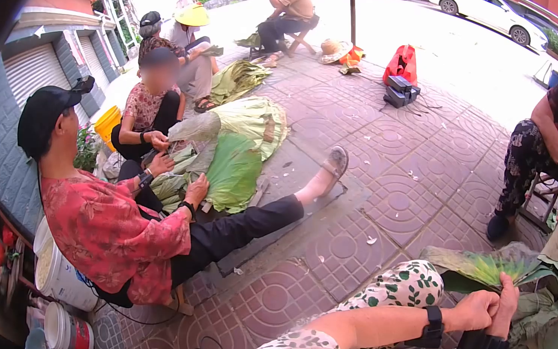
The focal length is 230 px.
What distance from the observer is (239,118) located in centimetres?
121.8

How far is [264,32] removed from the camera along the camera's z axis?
225.7 centimetres

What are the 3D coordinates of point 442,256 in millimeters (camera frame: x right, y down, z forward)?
(400, 195, 439)

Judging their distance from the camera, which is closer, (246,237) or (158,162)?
(246,237)

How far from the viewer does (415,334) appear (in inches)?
9.71

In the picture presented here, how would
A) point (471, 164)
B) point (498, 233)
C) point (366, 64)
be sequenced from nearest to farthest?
point (498, 233) → point (471, 164) → point (366, 64)

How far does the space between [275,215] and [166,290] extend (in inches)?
18.29

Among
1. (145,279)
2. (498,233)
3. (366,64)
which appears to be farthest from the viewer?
(366,64)

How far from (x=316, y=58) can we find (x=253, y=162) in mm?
1830

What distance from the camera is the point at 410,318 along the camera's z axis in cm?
26.0

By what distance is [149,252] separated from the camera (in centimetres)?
51.6

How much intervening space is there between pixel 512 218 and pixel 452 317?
851 mm

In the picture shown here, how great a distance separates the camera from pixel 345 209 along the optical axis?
0.921m

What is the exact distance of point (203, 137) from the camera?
3.155 feet

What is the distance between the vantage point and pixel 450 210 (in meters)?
0.804

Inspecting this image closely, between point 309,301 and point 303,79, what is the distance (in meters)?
1.723

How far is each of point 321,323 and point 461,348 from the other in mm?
282

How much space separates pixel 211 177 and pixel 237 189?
0.133 metres

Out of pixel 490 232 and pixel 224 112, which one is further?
pixel 224 112

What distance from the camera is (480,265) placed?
0.323 meters

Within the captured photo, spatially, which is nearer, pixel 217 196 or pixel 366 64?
pixel 217 196

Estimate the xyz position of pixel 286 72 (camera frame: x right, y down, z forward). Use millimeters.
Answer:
(40, -957, 2034)

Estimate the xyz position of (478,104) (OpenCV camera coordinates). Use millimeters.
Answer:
(1662, -685, 1380)
